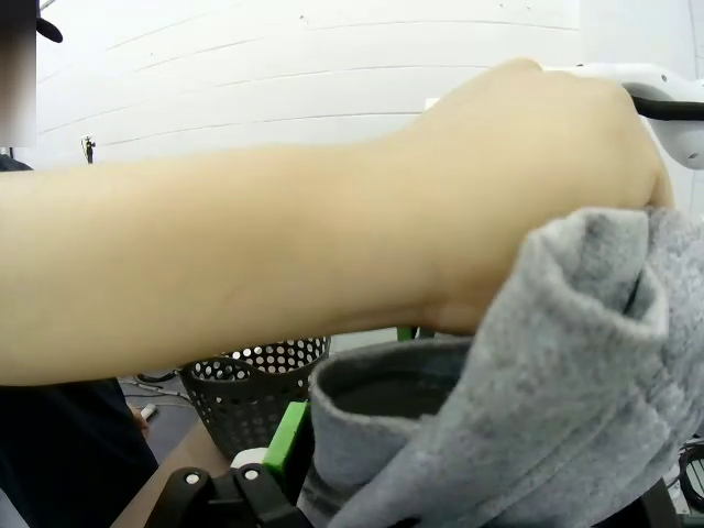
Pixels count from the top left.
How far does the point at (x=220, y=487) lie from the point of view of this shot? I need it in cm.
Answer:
~8.9 centimetres
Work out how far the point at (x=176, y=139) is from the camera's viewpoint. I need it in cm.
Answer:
~177.6 centimetres
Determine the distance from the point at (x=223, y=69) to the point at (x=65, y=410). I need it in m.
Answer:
~1.656 metres
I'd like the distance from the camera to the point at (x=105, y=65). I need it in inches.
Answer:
~68.2 inches
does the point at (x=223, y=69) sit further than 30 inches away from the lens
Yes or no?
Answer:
Yes
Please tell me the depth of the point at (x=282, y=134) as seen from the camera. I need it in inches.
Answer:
~65.4 inches
